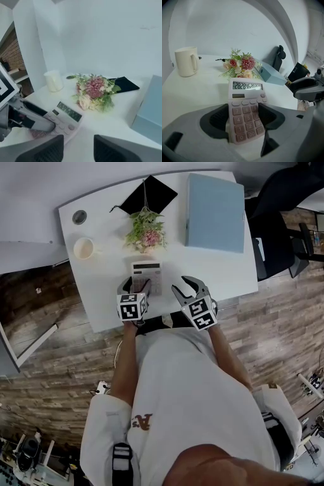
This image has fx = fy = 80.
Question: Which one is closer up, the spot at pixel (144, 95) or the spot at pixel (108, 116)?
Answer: the spot at pixel (108, 116)

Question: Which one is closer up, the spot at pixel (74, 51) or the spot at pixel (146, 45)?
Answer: the spot at pixel (146, 45)

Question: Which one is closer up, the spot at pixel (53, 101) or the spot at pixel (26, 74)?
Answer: the spot at pixel (53, 101)

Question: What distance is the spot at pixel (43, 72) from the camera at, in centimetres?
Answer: about 62.1cm

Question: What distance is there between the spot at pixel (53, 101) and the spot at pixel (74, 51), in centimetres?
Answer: about 44.7cm

